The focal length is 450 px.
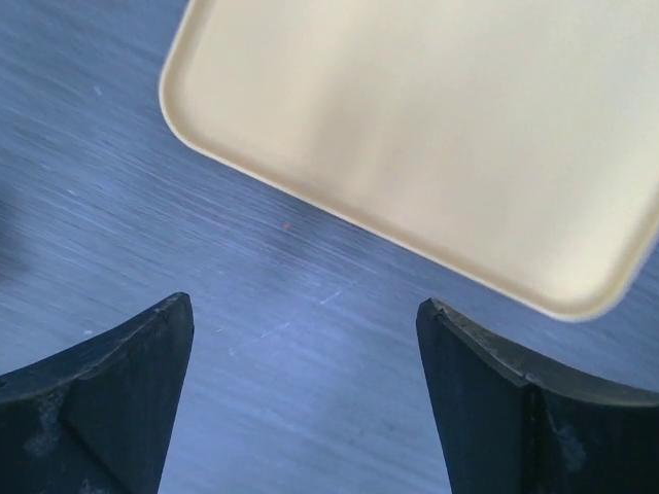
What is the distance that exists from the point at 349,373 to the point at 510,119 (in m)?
0.190

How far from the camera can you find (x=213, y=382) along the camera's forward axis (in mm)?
294

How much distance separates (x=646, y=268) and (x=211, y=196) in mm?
283

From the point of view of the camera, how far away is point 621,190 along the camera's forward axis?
28.5cm

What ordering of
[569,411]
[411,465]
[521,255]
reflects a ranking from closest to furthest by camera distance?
[569,411] < [521,255] < [411,465]

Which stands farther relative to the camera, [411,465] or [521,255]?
[411,465]

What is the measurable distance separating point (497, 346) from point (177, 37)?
0.801ft

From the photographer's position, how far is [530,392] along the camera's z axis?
0.246 feet

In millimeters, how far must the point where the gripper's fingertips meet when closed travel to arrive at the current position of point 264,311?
144

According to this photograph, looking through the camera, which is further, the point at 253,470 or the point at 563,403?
the point at 253,470

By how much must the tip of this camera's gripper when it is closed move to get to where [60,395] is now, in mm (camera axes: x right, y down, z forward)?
(-35, 4, -80)

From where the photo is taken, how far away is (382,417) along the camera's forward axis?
0.996 ft

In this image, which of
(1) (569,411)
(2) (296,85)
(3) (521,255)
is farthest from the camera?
(3) (521,255)

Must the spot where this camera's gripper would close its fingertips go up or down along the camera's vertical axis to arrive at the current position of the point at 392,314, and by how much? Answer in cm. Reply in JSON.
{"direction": "down", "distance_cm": 2.4}

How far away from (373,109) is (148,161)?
14.0cm

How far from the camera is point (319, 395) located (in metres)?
0.299

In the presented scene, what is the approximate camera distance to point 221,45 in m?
0.259

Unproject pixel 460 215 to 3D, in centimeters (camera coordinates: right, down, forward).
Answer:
(8.2, -2.0, 28.2)

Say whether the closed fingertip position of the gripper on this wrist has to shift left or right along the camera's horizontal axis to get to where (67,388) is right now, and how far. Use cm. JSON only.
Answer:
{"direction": "left", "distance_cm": 3.5}

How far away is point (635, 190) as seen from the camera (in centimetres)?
28.5

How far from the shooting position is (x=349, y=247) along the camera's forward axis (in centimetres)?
28.3

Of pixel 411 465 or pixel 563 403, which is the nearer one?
pixel 563 403

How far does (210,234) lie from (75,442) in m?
0.211

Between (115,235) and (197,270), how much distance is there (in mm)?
55

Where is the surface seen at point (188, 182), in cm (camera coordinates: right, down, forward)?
(-8.7, -4.0, 27.2)

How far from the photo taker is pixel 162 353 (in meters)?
0.117

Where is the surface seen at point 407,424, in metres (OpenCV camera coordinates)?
(0.053, 0.122, 0.305)
